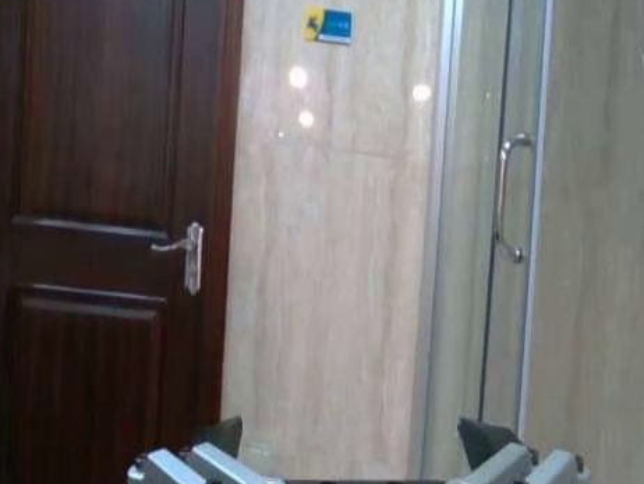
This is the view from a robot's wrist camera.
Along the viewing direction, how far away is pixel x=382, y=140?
1.18 metres
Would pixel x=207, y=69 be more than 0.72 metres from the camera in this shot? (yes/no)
Yes
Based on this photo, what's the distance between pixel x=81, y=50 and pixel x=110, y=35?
0.09 metres
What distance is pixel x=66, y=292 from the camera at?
1.23 metres
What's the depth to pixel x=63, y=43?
1.26 metres
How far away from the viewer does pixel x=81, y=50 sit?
1.26 metres
